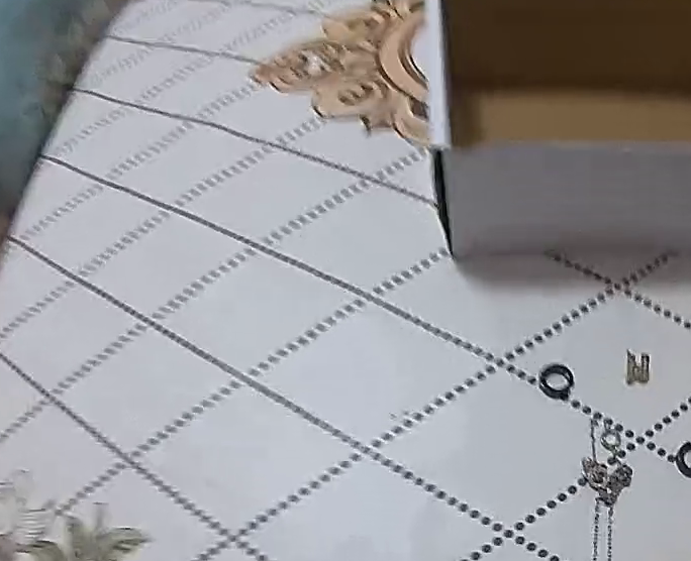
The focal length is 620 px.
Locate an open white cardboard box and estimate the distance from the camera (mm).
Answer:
(640,192), 221 mm

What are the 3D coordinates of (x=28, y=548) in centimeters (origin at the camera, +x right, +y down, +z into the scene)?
(-15.2, 11.3, 24.2)

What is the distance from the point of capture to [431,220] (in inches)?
11.26

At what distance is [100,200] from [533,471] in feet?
0.914

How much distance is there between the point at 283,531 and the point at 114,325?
138 millimetres

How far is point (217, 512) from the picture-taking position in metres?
0.233

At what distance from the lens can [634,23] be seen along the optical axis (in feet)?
0.910

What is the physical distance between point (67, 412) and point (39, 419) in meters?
0.018

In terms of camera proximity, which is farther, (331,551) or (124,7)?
(124,7)

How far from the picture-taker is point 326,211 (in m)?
0.301

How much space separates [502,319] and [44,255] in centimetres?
25.5

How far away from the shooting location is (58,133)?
1.301 ft

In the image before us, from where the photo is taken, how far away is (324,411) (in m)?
0.246

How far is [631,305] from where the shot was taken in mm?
244

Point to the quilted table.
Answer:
(247,394)

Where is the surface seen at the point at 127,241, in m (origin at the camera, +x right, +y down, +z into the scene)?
(-0.116, -0.026, 0.322)

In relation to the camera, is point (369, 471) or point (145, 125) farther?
point (145, 125)

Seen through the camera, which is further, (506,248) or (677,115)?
(677,115)

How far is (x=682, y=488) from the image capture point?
0.654 ft
